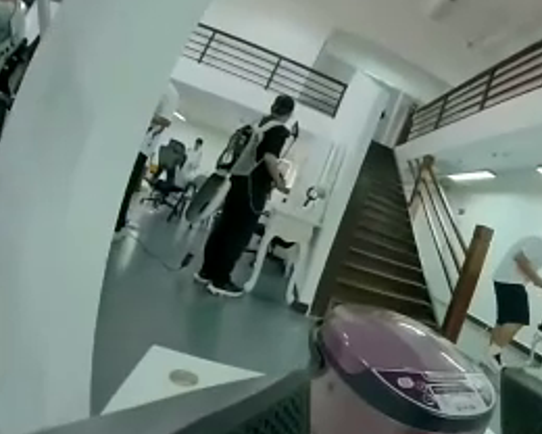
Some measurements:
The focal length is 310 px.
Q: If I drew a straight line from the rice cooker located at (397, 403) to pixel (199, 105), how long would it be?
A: 731 cm.
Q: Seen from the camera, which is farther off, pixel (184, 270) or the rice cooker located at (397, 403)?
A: Pixel (184, 270).
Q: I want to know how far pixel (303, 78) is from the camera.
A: 674 cm.
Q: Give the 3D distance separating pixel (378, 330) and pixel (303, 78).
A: 707 cm.
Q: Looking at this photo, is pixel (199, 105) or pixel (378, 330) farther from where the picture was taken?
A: Pixel (199, 105).
